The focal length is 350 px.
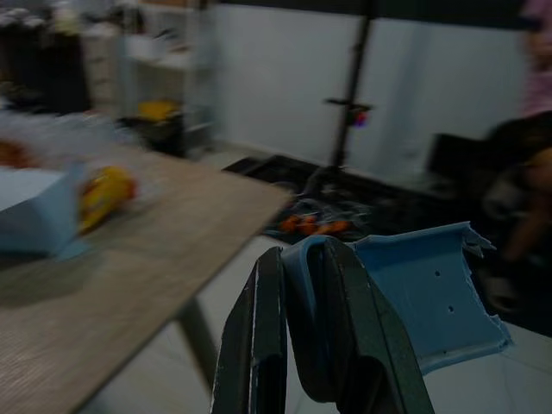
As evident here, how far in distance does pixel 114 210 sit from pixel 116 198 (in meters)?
0.022

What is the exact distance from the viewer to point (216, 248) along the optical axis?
15.17 inches

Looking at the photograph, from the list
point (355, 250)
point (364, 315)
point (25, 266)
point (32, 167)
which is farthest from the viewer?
point (32, 167)

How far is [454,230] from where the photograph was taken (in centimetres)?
13.8

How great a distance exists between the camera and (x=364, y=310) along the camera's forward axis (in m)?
0.072

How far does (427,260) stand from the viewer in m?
0.129

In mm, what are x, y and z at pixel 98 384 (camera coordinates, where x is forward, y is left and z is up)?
(243, 123, -127)

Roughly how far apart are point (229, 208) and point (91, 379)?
25.5 cm

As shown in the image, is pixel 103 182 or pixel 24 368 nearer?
pixel 24 368

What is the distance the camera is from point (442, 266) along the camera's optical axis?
13.0cm

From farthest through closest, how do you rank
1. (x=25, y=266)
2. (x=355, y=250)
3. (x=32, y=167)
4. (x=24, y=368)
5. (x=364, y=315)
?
1. (x=32, y=167)
2. (x=25, y=266)
3. (x=24, y=368)
4. (x=355, y=250)
5. (x=364, y=315)

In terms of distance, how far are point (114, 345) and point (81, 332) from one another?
3.0 centimetres

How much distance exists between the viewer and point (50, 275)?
320 millimetres

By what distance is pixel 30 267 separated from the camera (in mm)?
325

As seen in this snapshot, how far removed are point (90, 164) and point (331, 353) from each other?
406 mm

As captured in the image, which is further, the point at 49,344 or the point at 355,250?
the point at 49,344

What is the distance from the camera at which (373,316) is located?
0.234ft

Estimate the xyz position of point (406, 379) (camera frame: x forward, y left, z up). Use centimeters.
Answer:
(6.1, -2.3, -3.1)

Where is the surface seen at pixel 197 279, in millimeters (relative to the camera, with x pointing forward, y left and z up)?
(340, 76, -76)

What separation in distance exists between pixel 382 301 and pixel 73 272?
33.3 centimetres

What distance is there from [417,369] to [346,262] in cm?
2.8

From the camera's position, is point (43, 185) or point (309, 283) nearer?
point (309, 283)

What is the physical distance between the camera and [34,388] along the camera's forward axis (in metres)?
0.234
